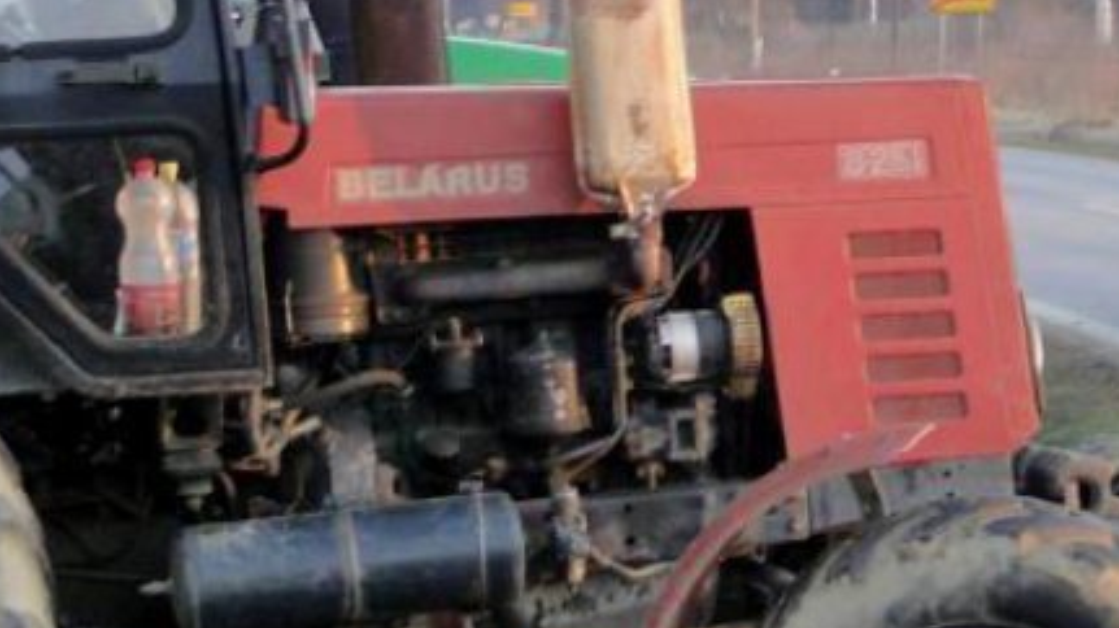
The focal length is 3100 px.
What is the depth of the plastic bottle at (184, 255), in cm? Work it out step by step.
Edges: (173, 160), (200, 330)
Actual size ≈ 29.6 cm
Size in the image = √((200 − 173)² + (330 − 160)²) = 172 px
Depth = focal length × actual size / size in the image = 3100 × 29.6 / 172 = 533.5 cm
